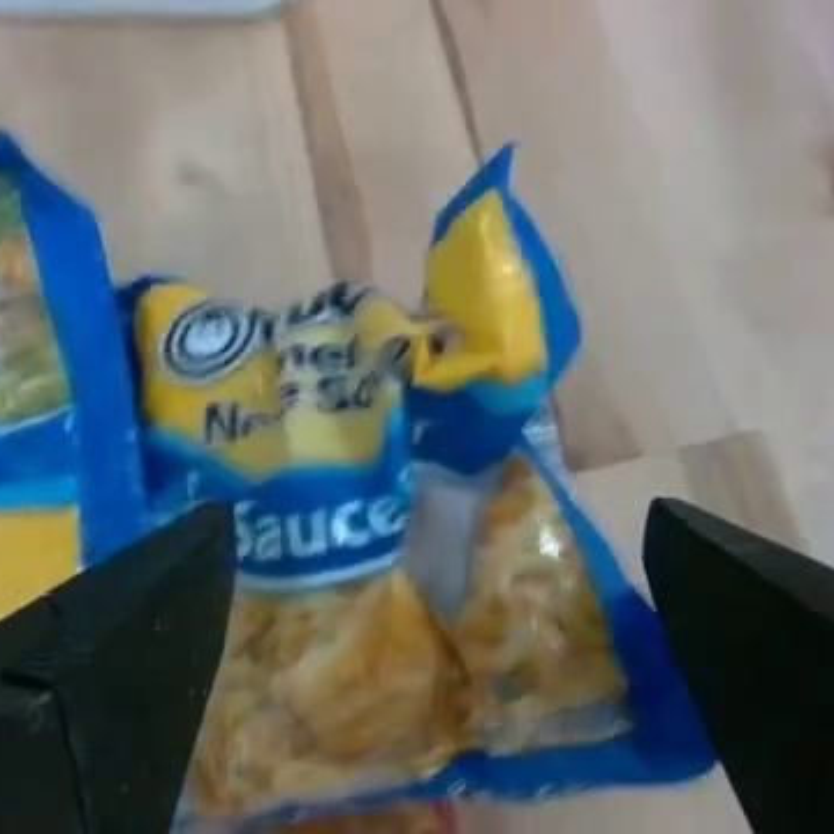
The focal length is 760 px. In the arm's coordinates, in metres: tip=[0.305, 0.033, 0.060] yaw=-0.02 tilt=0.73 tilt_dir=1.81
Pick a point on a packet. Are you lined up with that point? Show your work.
Packet: pixel (344, 557)
Spot straight below the gripper: (466, 550)
Error right in the picture ≈ -0.018 m
Error up in the picture ≈ 0.000 m
Picture right, in the arm's axes = (cos(yaw), sin(yaw)) = (cos(-0.02), sin(-0.02)) = (1.000, -0.020)
Picture up, in the arm's axes = (-sin(yaw), cos(yaw)) = (0.020, 1.000)
Move = error right × picture right + error up × picture up = -0.018 × (1.000, -0.020) + 0.000 × (0.020, 1.000) = (-0.018, 0.000) m
Goal = tip + move = (0.305, 0.033) + (-0.018, 0.000) = (0.287, 0.033) m
Length of the move = √((-0.018)² + 0.000²) = 0.018 m
Lined up (within 0.02 m)? 0.018 < 0.02, so yes
